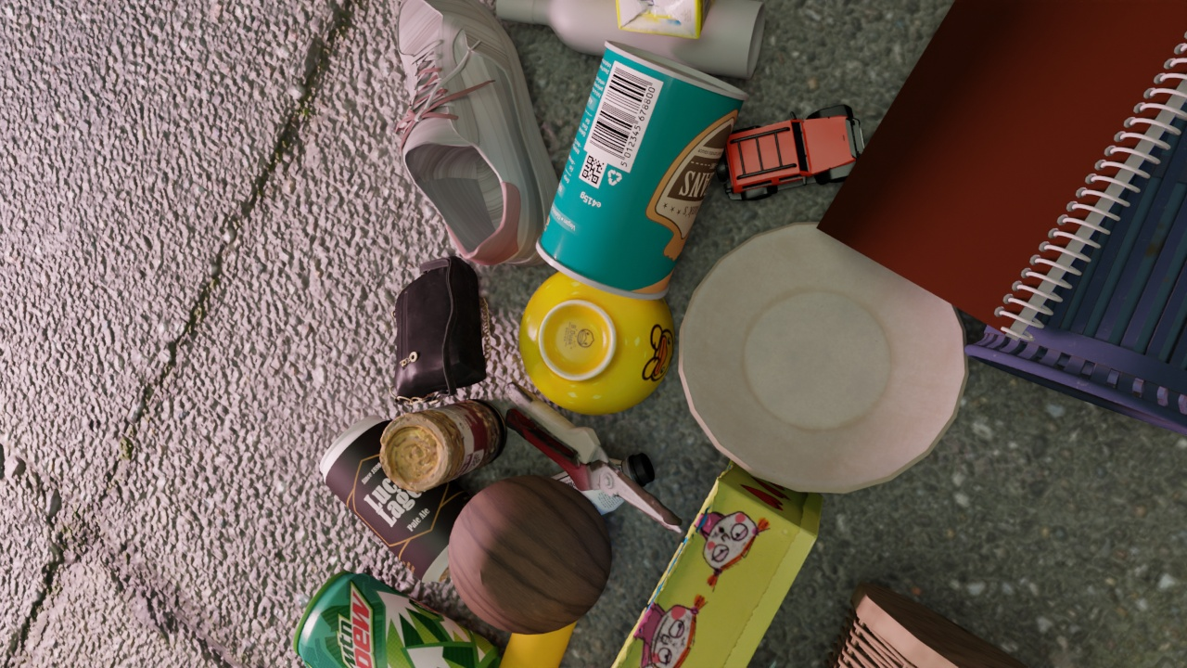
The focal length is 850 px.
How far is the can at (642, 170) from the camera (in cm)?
57.8
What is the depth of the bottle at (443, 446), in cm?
63.7
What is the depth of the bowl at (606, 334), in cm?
62.4
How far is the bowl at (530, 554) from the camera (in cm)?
60.5
